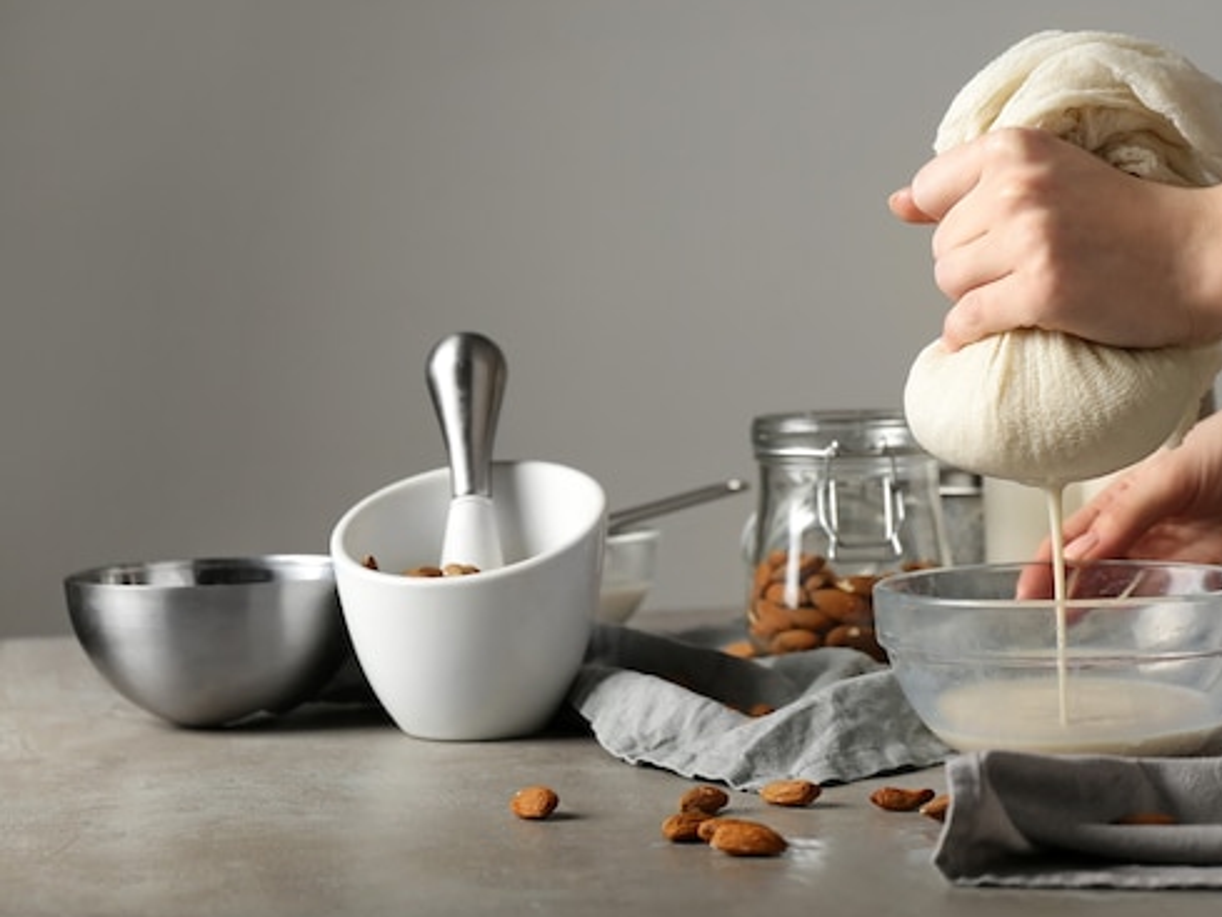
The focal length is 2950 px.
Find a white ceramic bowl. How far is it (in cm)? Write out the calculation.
Pixel: (473, 615)
Edge pixels: (378, 698), (593, 480)
Size in the image = sqrt((593 - 378)^2 + (698 - 480)^2) = 306 px
Actual size ≈ 14.3 cm
Distance from the camera = focal length * actual size / size in the image = 2950 * 14.3 / 306 = 137.9 cm
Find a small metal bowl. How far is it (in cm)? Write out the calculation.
Pixel: (211, 633)
Edge pixels: (71, 625), (346, 638)
Size in the image = sqrt((346 - 71)^2 + (638 - 625)^2) = 275 px
Actual size ≈ 13.1 cm
Distance from the camera = focal length * actual size / size in the image = 2950 * 13.1 / 275 = 140.5 cm
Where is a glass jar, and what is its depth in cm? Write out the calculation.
Pixel: (835, 525)
Edge pixels: (795, 650), (873, 411)
Size in the image = sqrt((873 - 795)^2 + (650 - 411)^2) = 251 px
Actual size ≈ 13.8 cm
Distance from the camera = focal length * actual size / size in the image = 2950 * 13.8 / 251 = 162.2 cm
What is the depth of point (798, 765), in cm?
127.6
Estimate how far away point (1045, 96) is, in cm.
123.4
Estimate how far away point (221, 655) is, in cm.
139.8
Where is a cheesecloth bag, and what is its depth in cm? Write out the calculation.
Pixel: (1058, 371)
Edge pixels: (1033, 480), (1128, 36)
Size in the image = sqrt((1128 - 1033)^2 + (480 - 36)^2) = 454 px
Actual size ≈ 19.0 cm
Distance from the camera = focal length * actual size / size in the image = 2950 * 19.0 / 454 = 123.5 cm
